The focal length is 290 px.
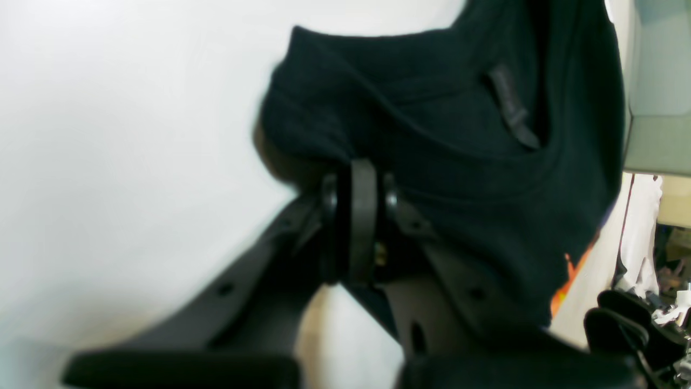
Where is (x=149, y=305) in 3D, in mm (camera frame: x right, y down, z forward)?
(-68, 37, 99)

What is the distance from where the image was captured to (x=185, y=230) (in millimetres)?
103

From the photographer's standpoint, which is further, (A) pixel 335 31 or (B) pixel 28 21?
(A) pixel 335 31

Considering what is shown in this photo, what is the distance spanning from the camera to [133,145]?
0.094 meters

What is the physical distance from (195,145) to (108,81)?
3.0 cm

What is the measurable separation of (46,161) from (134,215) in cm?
2.6

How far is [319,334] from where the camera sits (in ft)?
0.469

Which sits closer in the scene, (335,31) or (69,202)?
(69,202)

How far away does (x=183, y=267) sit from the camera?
10.4 cm

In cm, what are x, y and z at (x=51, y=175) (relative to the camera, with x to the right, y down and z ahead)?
(-8.5, -0.6, 8.2)

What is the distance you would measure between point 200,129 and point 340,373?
0.442 feet

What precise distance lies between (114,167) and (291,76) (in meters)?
0.068

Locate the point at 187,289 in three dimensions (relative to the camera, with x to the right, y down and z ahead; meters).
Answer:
(-0.059, 0.033, 0.105)

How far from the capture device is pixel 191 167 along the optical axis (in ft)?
0.337

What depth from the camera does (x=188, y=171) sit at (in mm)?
102

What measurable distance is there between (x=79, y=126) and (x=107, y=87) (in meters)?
0.015

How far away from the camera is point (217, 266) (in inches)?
4.36

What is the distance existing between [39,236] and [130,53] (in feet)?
0.199

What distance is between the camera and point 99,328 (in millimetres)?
91

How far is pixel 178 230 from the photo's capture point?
102 mm
